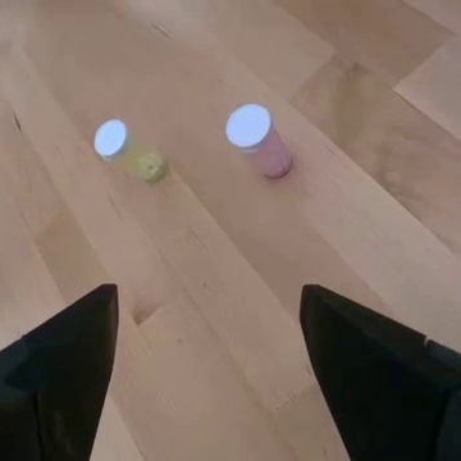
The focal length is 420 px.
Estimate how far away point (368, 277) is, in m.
0.24
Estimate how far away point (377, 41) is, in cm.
27.1
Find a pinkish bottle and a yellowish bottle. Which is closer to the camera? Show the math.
Pinkish bottle: at (251, 133), depth ≈ 23.1 cm
Yellowish bottle: at (118, 149), depth ≈ 27.3 cm
Comparison: 23.1 < 27.3
Answer: pinkish bottle
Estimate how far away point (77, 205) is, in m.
0.36
